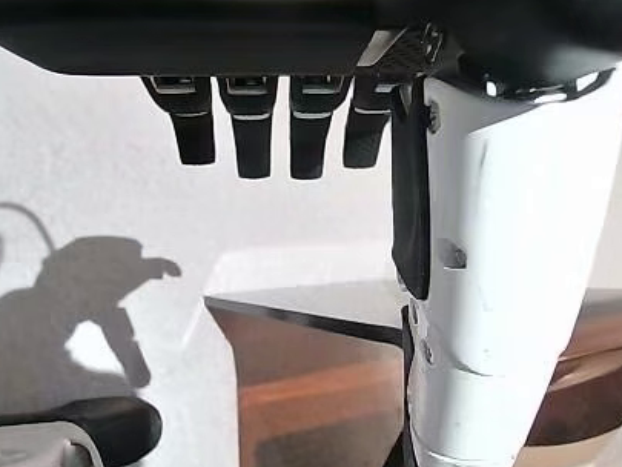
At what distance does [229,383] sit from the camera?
0.558 m

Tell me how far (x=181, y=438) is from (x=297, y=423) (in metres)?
0.132

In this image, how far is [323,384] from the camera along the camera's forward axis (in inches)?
23.96

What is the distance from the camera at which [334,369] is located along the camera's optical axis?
620 mm

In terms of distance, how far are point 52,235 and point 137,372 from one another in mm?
168

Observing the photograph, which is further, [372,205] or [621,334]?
[372,205]

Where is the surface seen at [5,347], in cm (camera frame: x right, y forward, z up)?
(-29.1, 46.4, -10.9)

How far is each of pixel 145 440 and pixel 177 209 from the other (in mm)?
247

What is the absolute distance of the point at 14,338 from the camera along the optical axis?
470 millimetres

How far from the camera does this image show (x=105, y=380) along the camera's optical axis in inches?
19.69

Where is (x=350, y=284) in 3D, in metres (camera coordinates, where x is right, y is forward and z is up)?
(0.051, 0.666, -0.068)

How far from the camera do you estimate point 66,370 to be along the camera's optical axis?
486mm

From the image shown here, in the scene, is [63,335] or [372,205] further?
[372,205]

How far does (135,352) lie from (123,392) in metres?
0.040

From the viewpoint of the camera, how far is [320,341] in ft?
2.039

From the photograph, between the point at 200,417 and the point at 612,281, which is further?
the point at 612,281

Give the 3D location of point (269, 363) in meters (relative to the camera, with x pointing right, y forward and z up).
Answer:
(-0.050, 0.583, -0.150)

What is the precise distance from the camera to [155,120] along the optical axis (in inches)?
23.36

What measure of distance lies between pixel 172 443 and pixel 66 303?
0.591ft

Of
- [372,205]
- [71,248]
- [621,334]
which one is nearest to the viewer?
[621,334]

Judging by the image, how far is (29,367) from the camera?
1.543 feet

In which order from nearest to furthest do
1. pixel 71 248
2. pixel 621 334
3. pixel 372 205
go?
pixel 621 334 → pixel 71 248 → pixel 372 205

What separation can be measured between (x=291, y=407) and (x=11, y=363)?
29.6 cm
